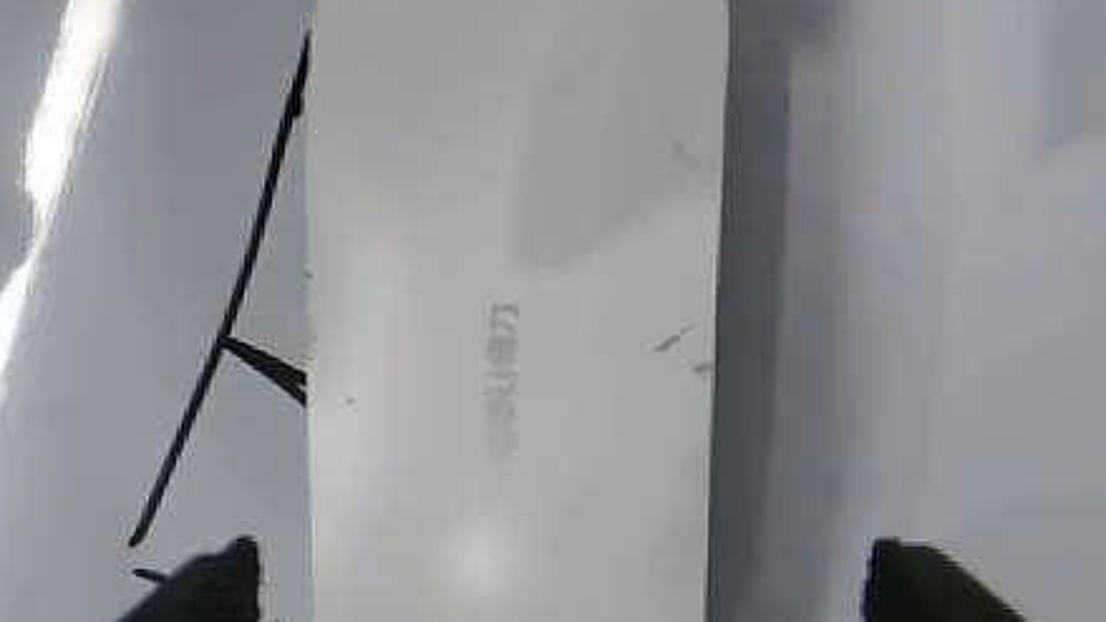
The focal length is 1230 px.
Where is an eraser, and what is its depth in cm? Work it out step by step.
Pixel: (515, 346)
Edges: (309, 342), (717, 359)
Size in the image = √((717 − 309)² + (359 − 342)²) = 408 px
Real size ≈ 6.0 cm
Distance = focal length × real size / size in the image = 1230 × 6.0 / 408 = 18.1 cm
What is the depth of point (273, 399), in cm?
21.8
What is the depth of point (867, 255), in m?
0.20
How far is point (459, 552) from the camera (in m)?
0.18
